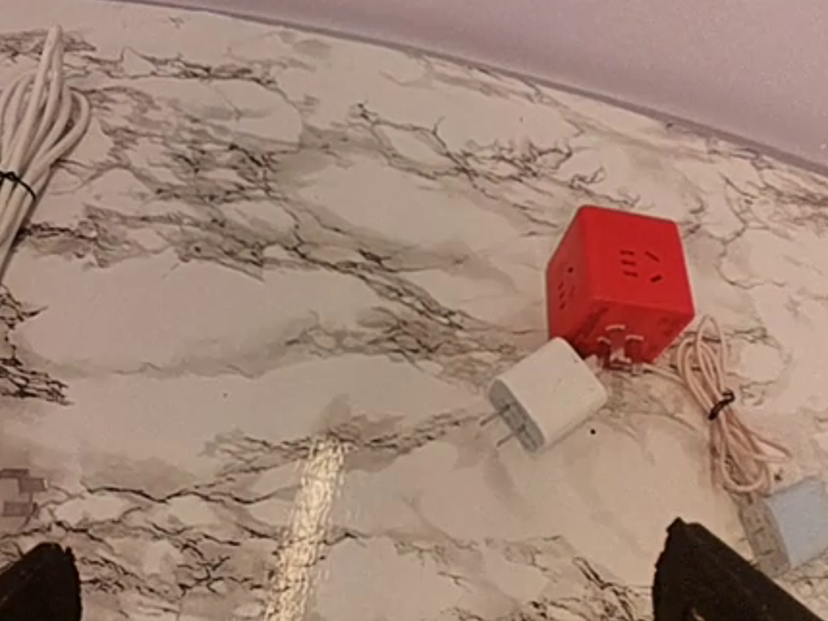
- Swinging the camera right or left: which one points it more away from the white cube socket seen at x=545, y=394?
- left
- In a horizontally flipped print of this photo, which half, left or right, should you tell a friend to check for the white cube socket?
- left
- Seen through the back of a slide of this image, which side holds the red socket cube seen at x=616, y=272, right or left?
- left
